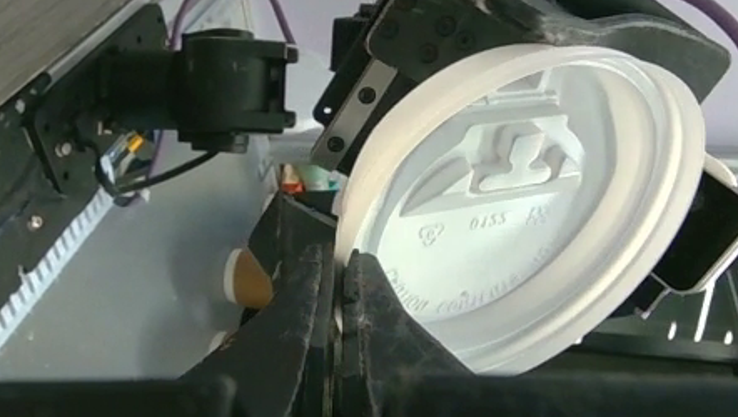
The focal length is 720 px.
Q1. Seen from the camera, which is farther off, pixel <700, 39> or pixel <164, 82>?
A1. Pixel <164, 82>.

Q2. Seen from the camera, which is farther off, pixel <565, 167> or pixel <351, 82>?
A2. Pixel <351, 82>.

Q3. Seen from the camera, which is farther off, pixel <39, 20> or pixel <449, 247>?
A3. Pixel <39, 20>.

